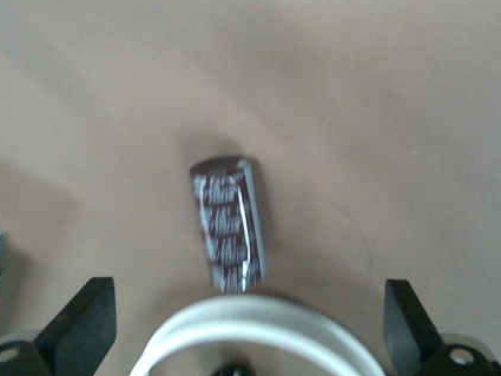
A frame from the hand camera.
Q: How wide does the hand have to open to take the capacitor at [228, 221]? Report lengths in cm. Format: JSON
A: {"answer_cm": 2.9}
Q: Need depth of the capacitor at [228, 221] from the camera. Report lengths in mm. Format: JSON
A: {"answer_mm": 217}
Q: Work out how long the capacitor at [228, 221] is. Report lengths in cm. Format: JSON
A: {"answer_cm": 6.7}
